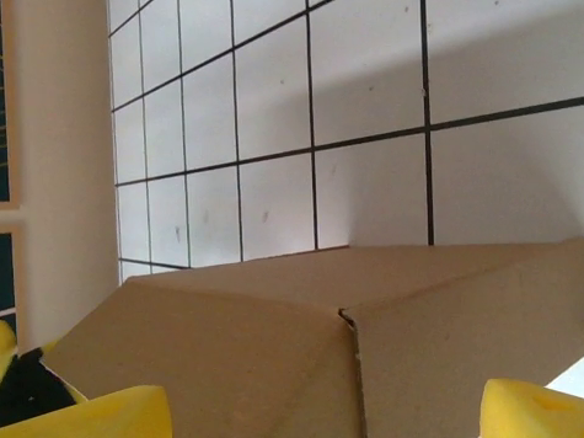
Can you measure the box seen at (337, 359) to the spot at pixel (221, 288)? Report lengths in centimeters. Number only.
7.0

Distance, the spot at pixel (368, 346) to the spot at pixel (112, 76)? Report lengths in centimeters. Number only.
63.9

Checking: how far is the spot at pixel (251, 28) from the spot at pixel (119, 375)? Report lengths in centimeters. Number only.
32.5

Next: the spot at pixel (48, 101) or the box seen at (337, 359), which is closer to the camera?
box seen at (337, 359)

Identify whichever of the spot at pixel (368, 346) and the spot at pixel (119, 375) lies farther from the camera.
spot at pixel (119, 375)

